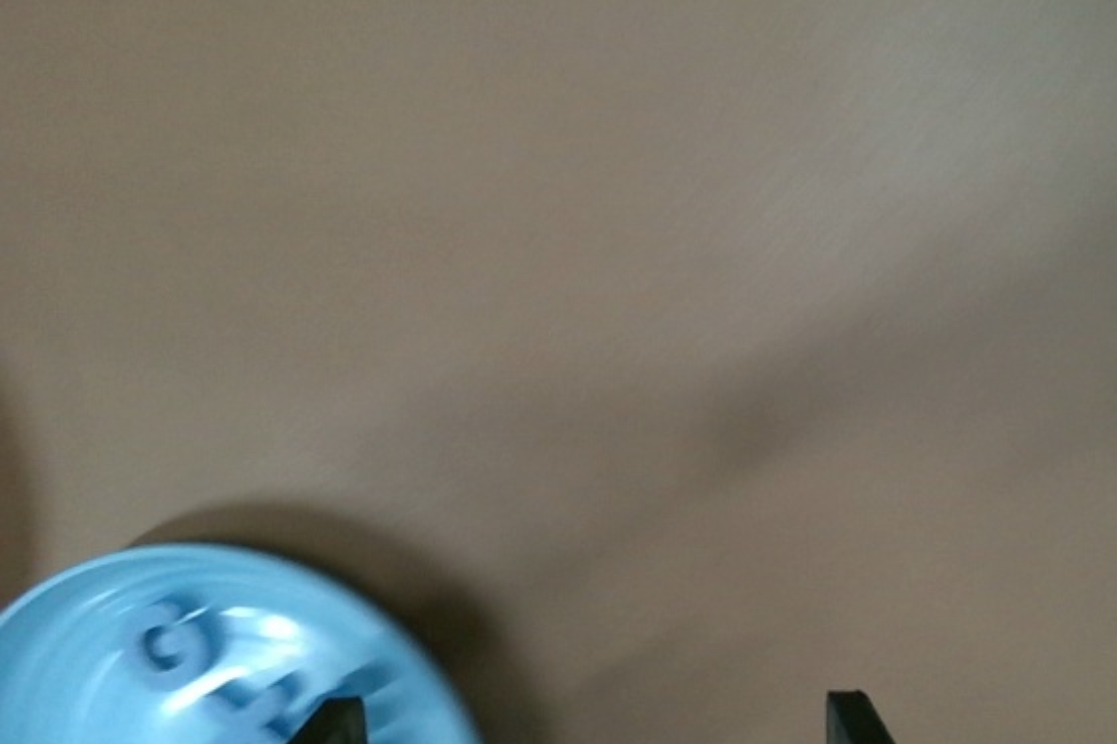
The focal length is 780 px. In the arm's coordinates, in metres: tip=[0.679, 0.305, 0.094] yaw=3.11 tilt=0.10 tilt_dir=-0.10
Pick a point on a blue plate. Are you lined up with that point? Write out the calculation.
Blue plate: at (164, 666)
Going straight down, the gripper lands at: (643, 571)
Error right in the picture ≈ -0.160 m
Error up in the picture ≈ -0.032 m
Picture right, in the arm's axes = (cos(yaw), sin(yaw)) = (cos(3.11), sin(3.11)) = (-1.000, 0.032)
Picture up, in the arm's axes = (-sin(yaw), cos(yaw)) = (-0.032, -1.000)
Move = error right * picture right + error up * picture up = -0.160 * (-1.000, 0.032) + (-0.032) * (-0.032, -1.000) = (0.161, 0.027) m
New position = tip + move = (0.679, 0.305) + (0.161, 0.027) = (0.840, 0.332) m
Distance to move = sqrt(0.161^2 + 0.027^2) = 0.163 m
Lined up (within 0.02 m)? 0.163 >= 0.02, so no
